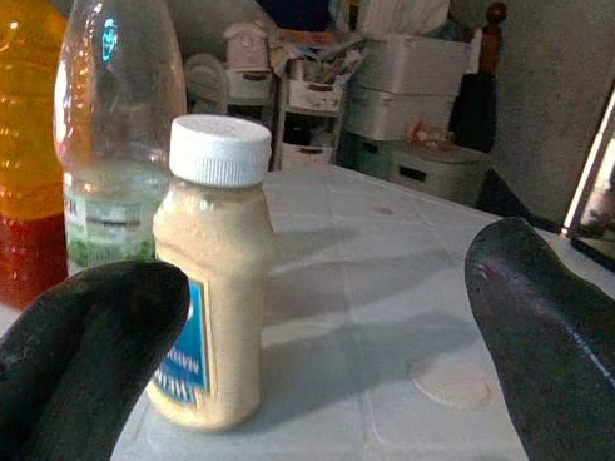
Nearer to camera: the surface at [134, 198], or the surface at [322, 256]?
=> Should be the surface at [134, 198].
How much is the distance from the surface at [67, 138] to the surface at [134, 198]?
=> Close to 42 millimetres.
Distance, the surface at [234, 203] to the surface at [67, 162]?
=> My estimate is 99 millimetres.
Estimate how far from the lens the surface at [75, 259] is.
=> About 244 millimetres.
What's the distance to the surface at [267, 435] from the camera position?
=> Depth: 223 millimetres.
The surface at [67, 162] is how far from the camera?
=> The camera is 234 millimetres from the surface at [67, 162].
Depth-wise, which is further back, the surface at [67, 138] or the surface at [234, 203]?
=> The surface at [67, 138] is further away.
